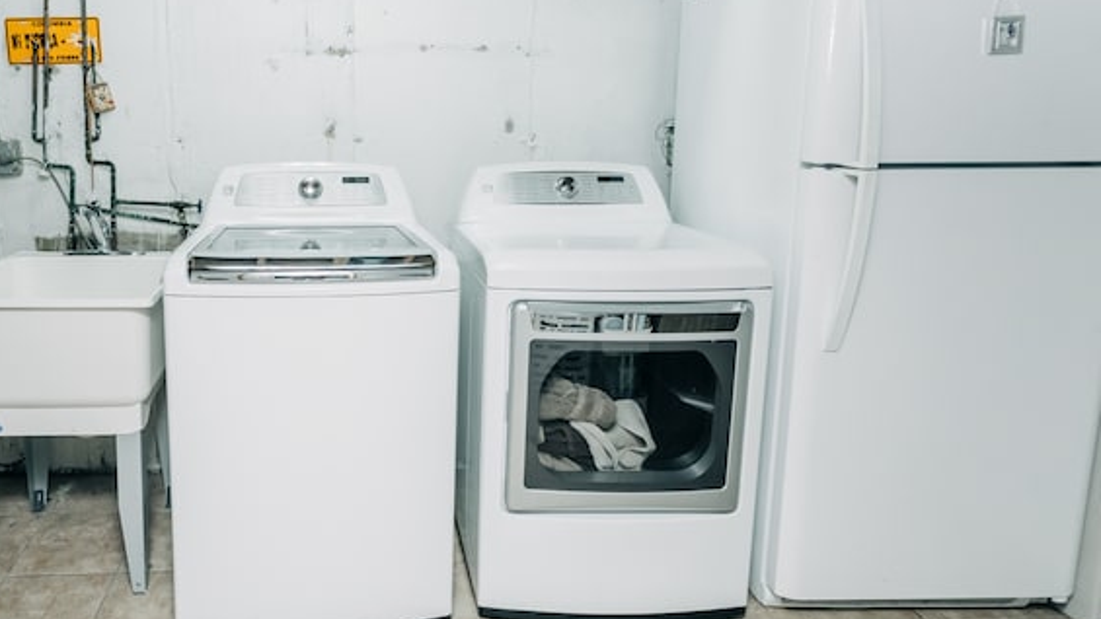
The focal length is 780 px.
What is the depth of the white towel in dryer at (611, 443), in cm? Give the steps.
Edges: (613, 403), (642, 466)
Real size ≈ 18.1 cm
Apparent size = √((642 - 613)² + (466 - 403)²) = 69 px
Depth = focal length × real size / apparent size = 780 × 18.1 / 69 = 204.6 cm
